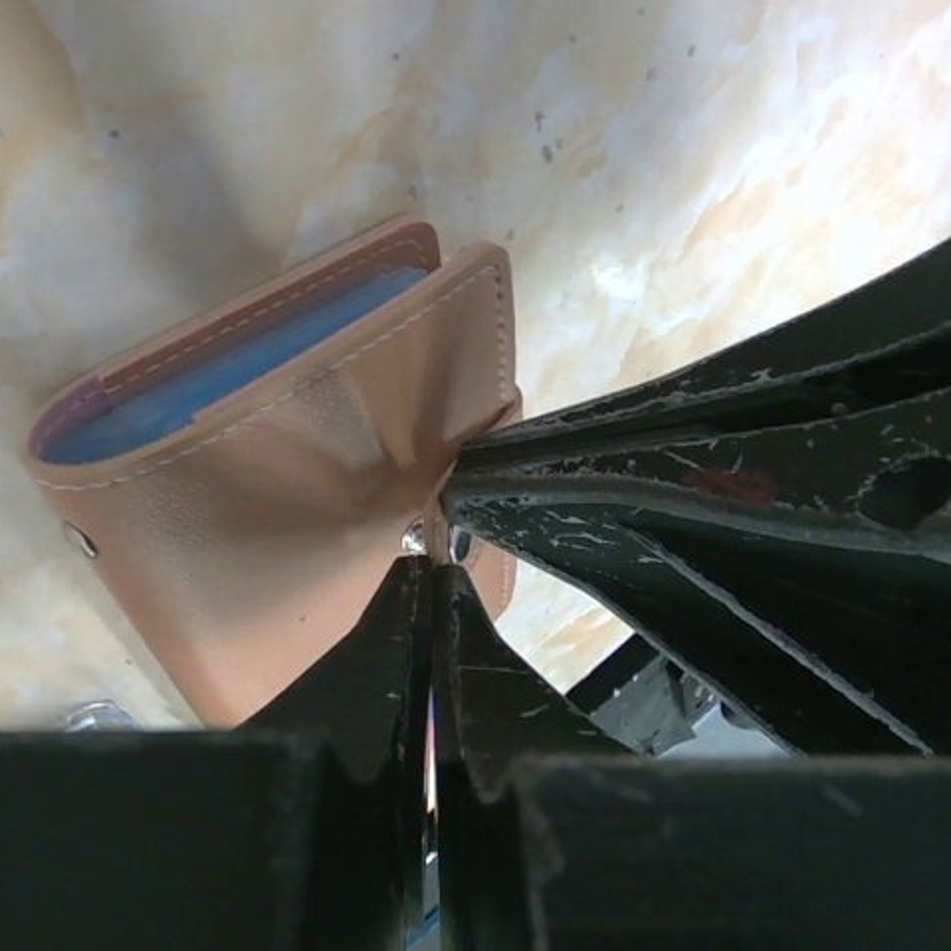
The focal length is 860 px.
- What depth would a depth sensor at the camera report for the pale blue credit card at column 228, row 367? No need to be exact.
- about 12 centimetres
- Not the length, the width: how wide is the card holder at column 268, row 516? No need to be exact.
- about 5 centimetres
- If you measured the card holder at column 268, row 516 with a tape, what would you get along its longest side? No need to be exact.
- about 7 centimetres
